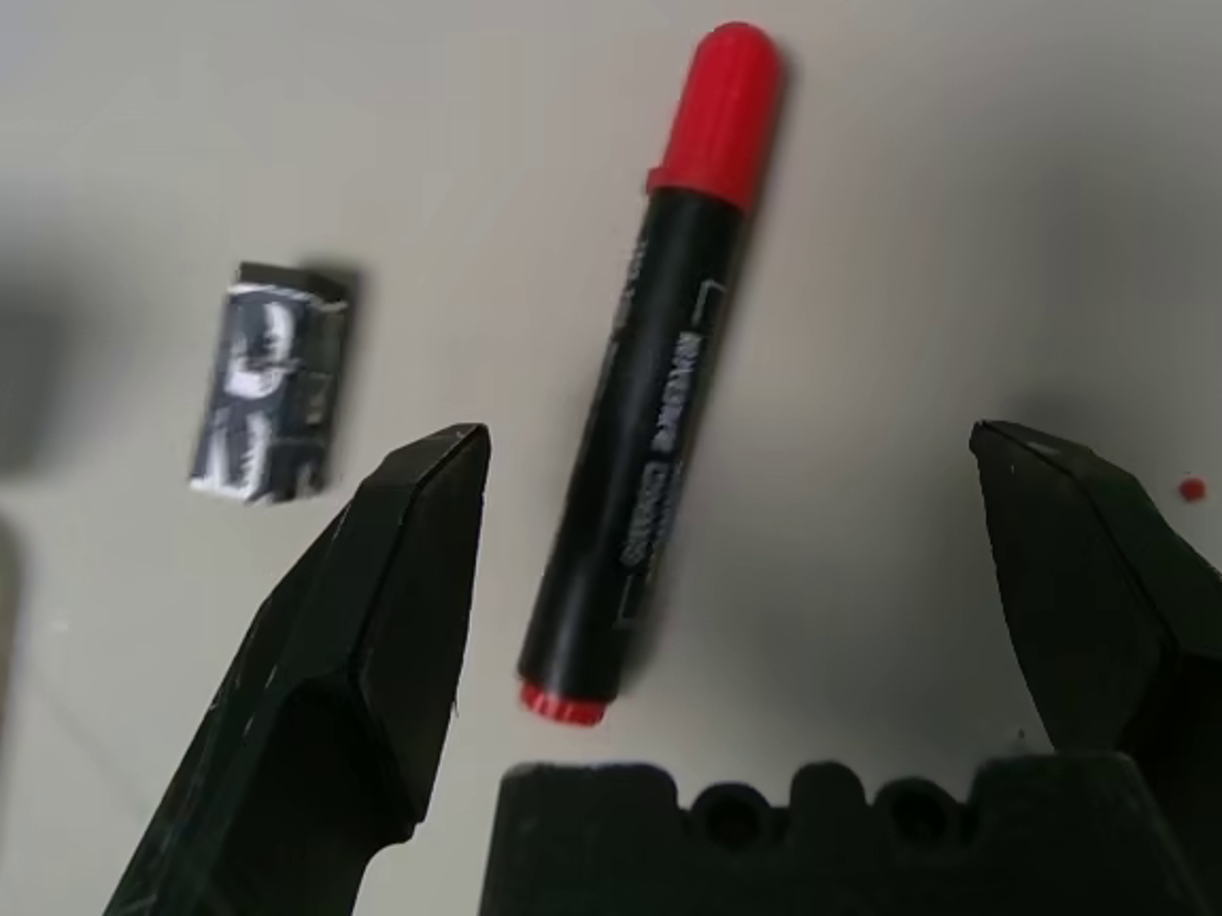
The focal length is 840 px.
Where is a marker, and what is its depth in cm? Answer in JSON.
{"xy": [649, 385], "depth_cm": 14.2}
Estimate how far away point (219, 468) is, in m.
0.15
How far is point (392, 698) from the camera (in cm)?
8.0
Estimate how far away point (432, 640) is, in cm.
9.4
